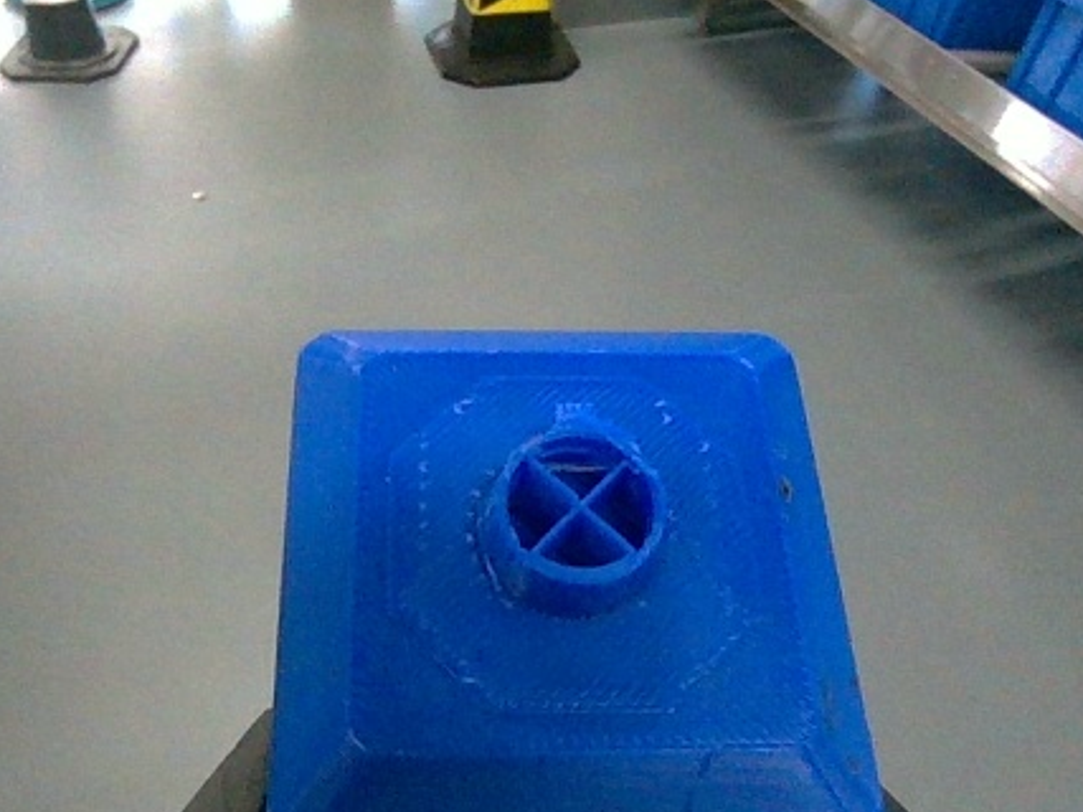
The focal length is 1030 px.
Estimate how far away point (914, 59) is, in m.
1.74
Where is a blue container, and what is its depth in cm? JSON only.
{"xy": [566, 668], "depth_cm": 7.4}
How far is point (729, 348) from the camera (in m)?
0.09
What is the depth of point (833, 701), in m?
0.07
